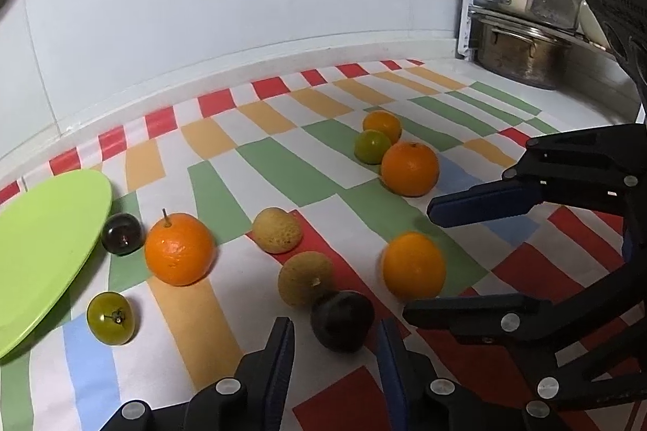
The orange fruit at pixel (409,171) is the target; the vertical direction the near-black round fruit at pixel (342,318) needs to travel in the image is up.
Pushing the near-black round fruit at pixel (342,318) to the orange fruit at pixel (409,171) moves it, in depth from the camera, farther
